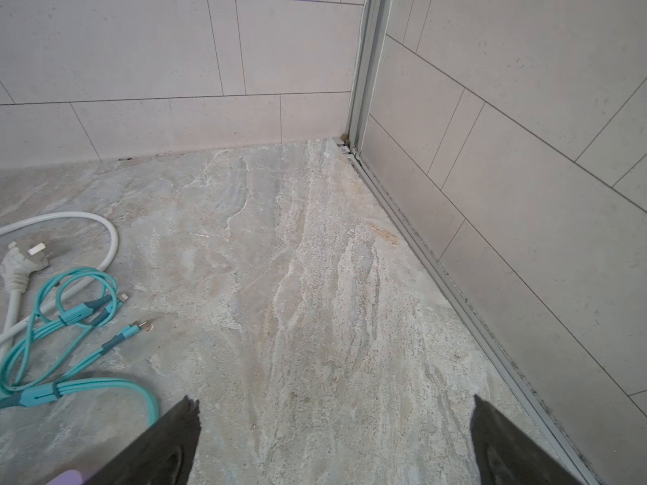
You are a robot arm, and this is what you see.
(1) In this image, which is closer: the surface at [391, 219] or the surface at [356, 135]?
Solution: Pretty sure it's the surface at [391, 219].
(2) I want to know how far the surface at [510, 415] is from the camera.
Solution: About 26.1 centimetres from the camera.
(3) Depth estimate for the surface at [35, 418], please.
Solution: Its depth is about 22.7 centimetres.
